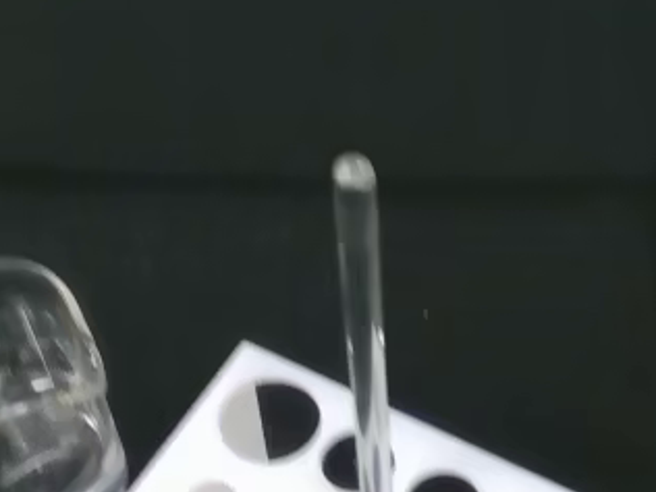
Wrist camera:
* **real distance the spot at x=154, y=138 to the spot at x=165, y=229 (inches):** 2
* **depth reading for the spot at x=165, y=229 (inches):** 22
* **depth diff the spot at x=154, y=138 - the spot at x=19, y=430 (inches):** 8
